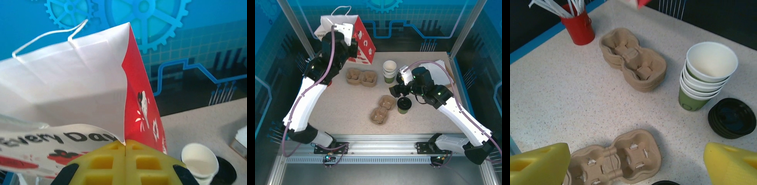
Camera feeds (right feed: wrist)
Horizontally, the carrier at (x=615, y=160) is offset from the gripper to the left.
In the tool frame, the up-or-down offset from the tool line to the carrier at (x=615, y=160) is 20.0 centimetres down.
Counting only the direction the gripper points, the carrier at (x=615, y=160) is ahead of the jaw tips by 16.0 centimetres.
